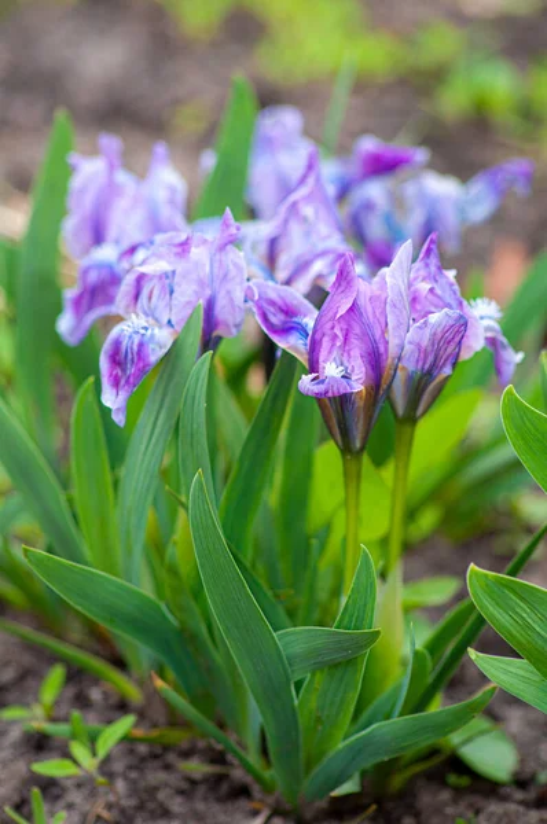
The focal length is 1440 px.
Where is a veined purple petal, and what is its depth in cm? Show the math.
Position in the image: (300, 236)
Edge pixels: (285, 283), (316, 151)
Size in pixels = √((316 - 285)² + (283 - 151)²) = 136 px
Actual size ≈ 4.5 cm
Depth = focal length × actual size / size in pixels = 1440 × 4.5 / 136 = 47.6 cm
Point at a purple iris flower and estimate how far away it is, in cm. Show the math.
Position in the image: (172, 304)
Edge pixels: (103, 403), (238, 227)
Size in pixels = √((238 - 103)² + (403 - 227)²) = 222 px
Actual size ≈ 6.6 cm
Depth = focal length × actual size / size in pixels = 1440 × 6.6 / 222 = 42.8 cm
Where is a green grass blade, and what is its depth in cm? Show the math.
Position in the image: (43, 286)
Edge pixels: (48, 459), (59, 113)
Size in pixels = √((59 - 48)² + (459 - 113)²) = 346 px
Actual size ≈ 13.3 cm
Depth = focal length × actual size / size in pixels = 1440 × 13.3 / 346 = 55.4 cm
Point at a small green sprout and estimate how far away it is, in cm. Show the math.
Position in the image: (85, 751)
Edge pixels: (40, 775), (135, 720)
Size in pixels = √((135 - 40)² + (775 - 720)²) = 110 px
Actual size ≈ 3.5 cm
Depth = focal length × actual size / size in pixels = 1440 × 3.5 / 110 = 45.8 cm
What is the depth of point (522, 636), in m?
0.40
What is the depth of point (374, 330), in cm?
40.4
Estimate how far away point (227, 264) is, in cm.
42.6
